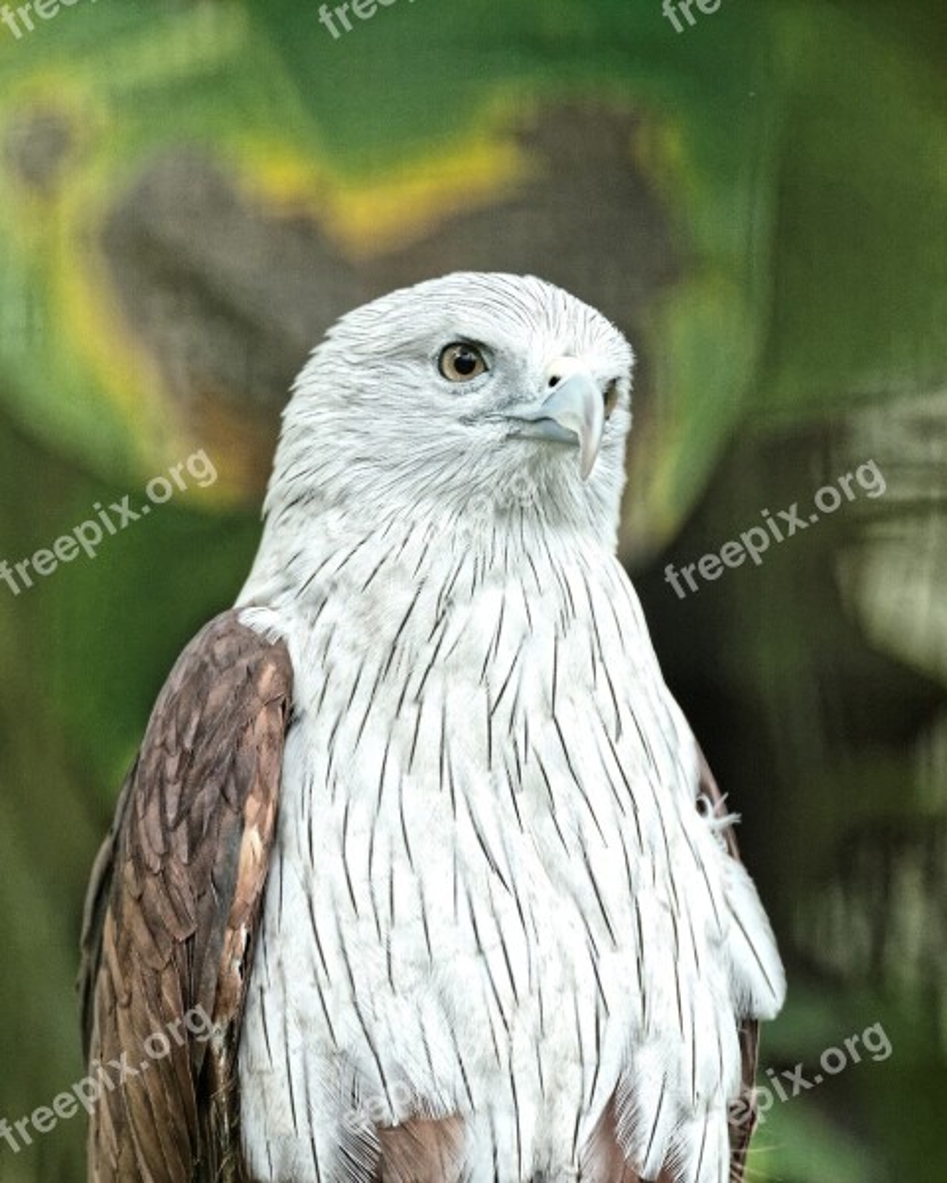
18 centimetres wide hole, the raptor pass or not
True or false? True
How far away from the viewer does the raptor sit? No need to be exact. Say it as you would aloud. Thirty-eight centimetres
